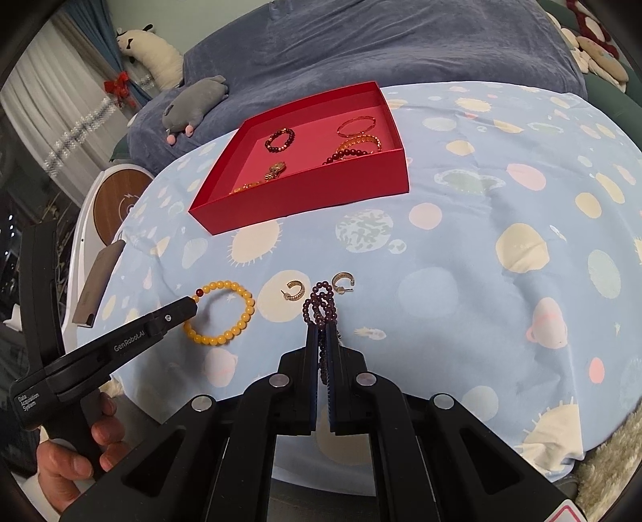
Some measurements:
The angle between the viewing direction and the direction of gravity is 40°.
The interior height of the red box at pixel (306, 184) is 0.05 metres.
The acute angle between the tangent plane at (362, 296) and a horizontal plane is 0°.
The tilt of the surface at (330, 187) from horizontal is 88°.
